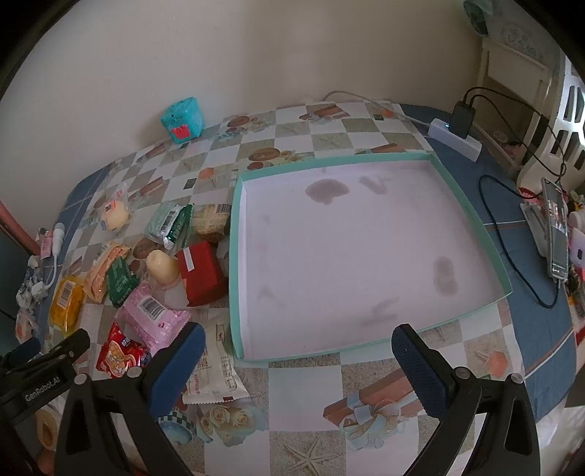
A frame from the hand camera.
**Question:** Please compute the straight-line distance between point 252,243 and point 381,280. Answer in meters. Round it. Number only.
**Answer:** 0.15

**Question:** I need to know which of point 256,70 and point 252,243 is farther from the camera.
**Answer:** point 256,70

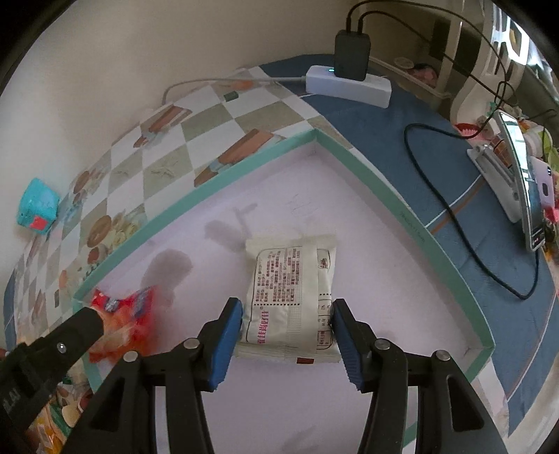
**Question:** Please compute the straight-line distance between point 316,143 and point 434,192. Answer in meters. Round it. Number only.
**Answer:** 0.12

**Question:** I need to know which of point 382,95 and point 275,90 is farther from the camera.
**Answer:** point 275,90

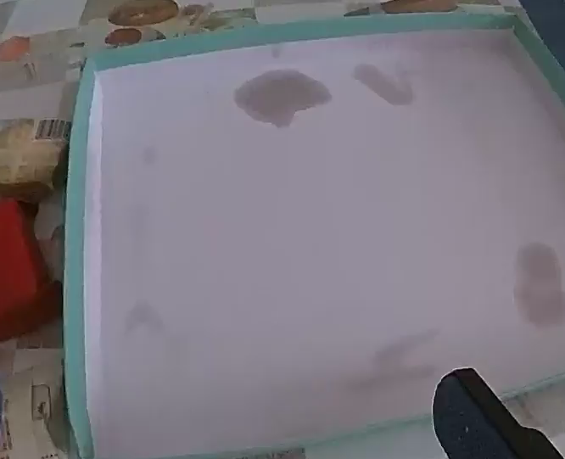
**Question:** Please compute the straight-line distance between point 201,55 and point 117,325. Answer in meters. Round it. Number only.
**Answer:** 0.17

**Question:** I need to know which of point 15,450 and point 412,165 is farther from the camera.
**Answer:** point 412,165

